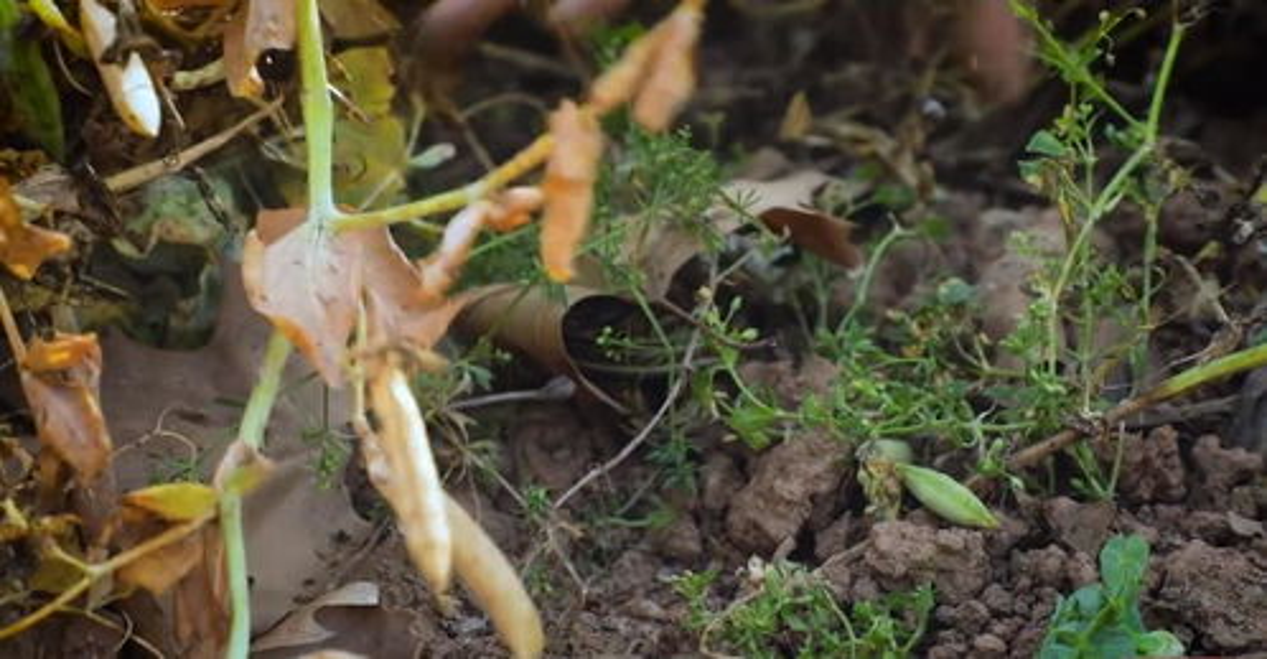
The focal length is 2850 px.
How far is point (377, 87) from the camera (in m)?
0.99
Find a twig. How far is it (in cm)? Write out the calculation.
Location: (184, 156)
Opposite edges: (108, 189), (281, 105)
Span in the image = sqrt((281 - 108)**2 + (189 - 105)**2) = 192 px
Real span ~ 6.2 cm
Depth = focal length * real span / span in the image = 2850 * 6.2 / 192 = 92.0 cm
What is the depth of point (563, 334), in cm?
98.4
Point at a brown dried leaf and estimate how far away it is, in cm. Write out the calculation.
Location: (568, 187)
Opposite edges: (558, 281), (578, 108)
Span in the image = sqrt((578 - 558)**2 + (281 - 108)**2) = 174 px
Real span ~ 4.8 cm
Depth = focal length * real span / span in the image = 2850 * 4.8 / 174 = 78.6 cm
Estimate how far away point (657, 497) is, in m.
0.96
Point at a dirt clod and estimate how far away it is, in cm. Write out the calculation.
Location: (784, 492)
Opposite edges: (736, 545), (835, 441)
Span in the image = sqrt((835 - 736)**2 + (545 - 441)**2) = 144 px
Real span ~ 4.7 cm
Depth = focal length * real span / span in the image = 2850 * 4.7 / 144 = 93.0 cm
